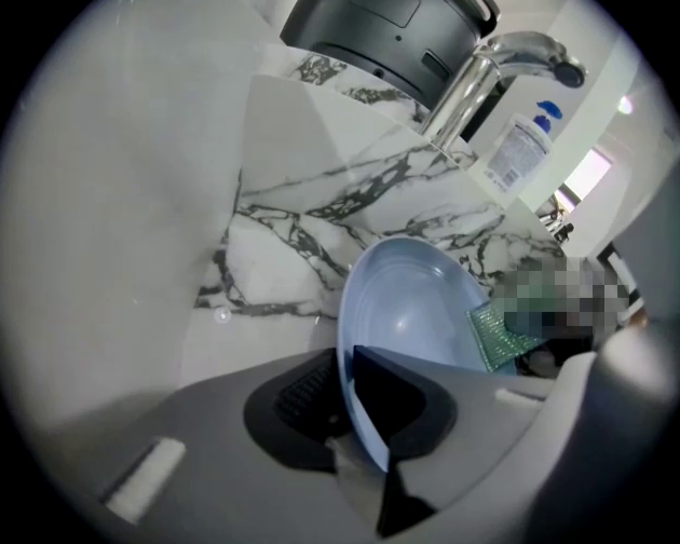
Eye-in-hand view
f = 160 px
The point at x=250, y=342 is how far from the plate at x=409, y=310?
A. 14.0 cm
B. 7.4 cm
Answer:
A
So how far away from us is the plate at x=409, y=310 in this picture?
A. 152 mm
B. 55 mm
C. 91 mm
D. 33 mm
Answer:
A
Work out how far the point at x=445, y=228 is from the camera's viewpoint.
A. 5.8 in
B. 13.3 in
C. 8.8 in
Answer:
C
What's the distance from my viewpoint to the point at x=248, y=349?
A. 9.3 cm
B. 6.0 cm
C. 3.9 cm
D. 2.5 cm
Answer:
A
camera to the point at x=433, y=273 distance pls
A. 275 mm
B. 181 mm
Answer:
B
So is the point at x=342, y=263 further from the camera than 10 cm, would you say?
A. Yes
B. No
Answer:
A
